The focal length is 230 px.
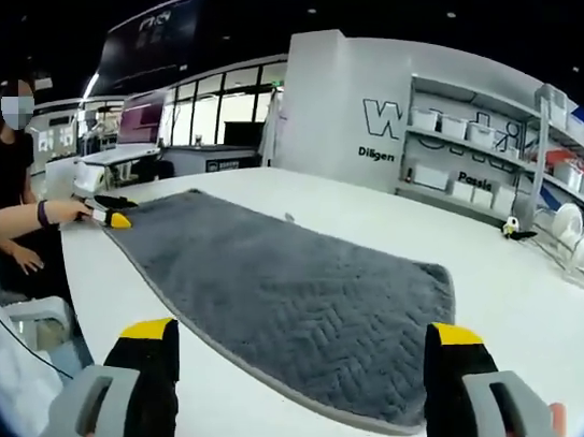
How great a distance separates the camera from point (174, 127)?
202.15 inches

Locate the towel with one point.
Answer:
(284, 287)

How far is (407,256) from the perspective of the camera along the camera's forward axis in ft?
1.39

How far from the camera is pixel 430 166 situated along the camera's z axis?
225.6 centimetres

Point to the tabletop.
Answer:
[542,308]

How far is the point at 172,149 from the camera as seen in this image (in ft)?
8.40

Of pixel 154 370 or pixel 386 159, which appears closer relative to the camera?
pixel 154 370

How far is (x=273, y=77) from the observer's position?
3.53 meters

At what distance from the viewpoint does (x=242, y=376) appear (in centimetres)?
16.2

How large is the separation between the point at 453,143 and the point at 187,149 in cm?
312.8

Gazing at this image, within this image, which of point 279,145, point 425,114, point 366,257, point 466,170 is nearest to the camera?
point 366,257

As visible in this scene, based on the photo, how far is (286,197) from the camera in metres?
0.76

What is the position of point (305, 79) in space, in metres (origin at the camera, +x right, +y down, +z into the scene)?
(0.175, -1.831, 2.591)

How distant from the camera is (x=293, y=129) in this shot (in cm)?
286.3

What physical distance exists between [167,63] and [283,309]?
2.781ft

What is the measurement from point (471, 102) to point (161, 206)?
291.9 cm

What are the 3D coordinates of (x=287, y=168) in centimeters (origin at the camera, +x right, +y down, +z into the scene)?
(-5.9, -68.8, 304.4)

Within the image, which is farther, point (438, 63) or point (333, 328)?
point (438, 63)

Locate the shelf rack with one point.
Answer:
(488, 153)

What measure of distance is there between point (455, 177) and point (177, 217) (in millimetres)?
2768
